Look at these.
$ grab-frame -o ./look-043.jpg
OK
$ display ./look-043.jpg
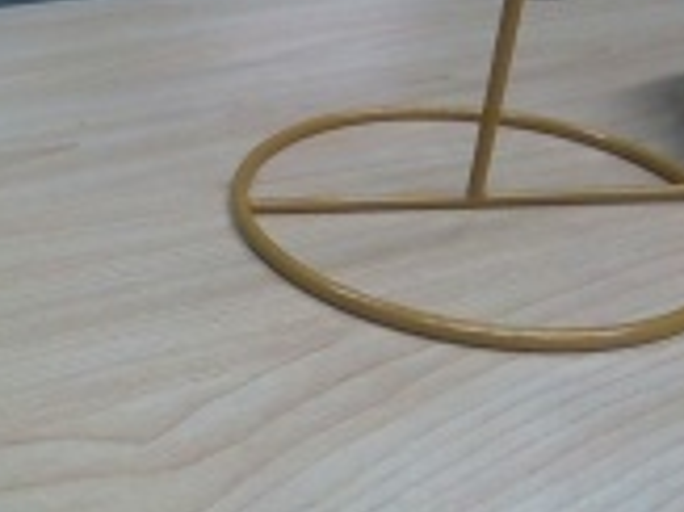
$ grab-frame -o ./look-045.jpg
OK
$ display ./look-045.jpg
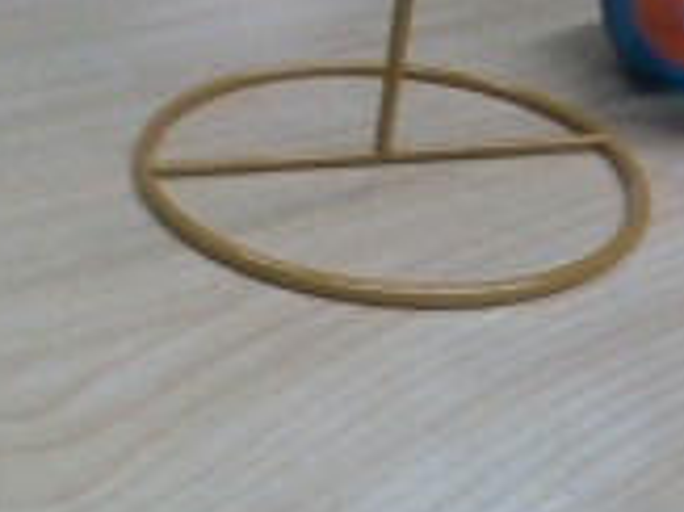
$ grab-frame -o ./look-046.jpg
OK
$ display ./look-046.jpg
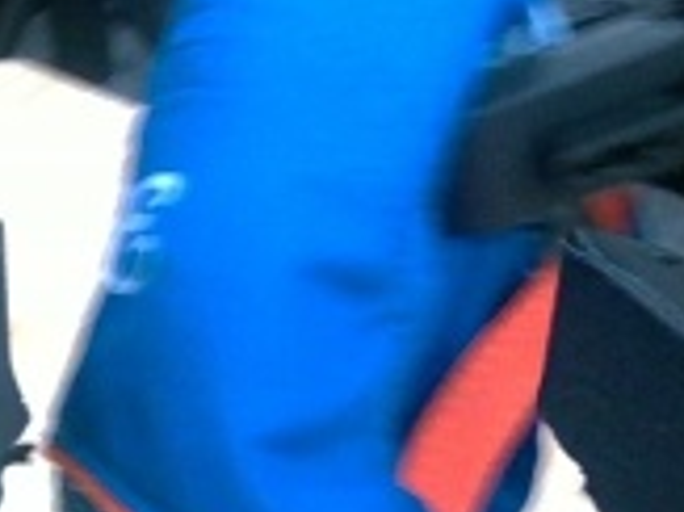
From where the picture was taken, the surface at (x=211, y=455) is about 7 centimetres away.
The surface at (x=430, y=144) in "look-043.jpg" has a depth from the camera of 35 centimetres.
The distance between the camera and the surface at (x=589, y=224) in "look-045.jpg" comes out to 28 centimetres.
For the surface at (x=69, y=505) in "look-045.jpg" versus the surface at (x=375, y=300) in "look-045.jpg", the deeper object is the surface at (x=375, y=300) in "look-045.jpg".
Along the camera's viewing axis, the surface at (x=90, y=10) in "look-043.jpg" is 48 centimetres out.
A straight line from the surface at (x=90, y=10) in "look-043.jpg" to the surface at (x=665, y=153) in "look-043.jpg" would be 30 centimetres long.
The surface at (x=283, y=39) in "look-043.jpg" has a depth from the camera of 46 centimetres.
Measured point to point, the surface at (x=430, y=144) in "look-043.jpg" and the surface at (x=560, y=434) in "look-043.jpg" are 16 centimetres apart.
